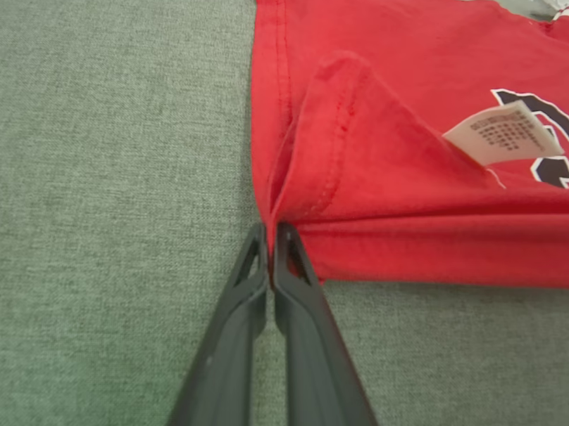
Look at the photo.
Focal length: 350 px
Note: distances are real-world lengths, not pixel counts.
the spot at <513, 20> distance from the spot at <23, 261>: 0.331 m
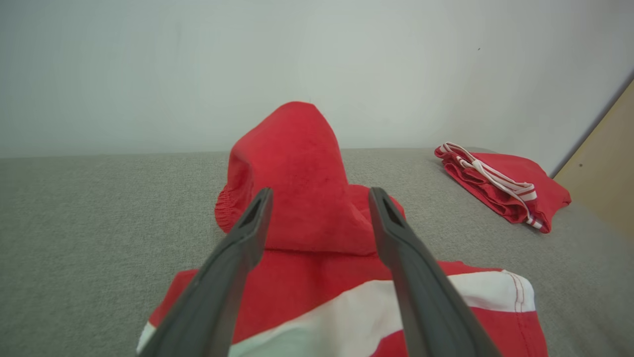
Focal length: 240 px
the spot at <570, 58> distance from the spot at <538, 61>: 0.158 m
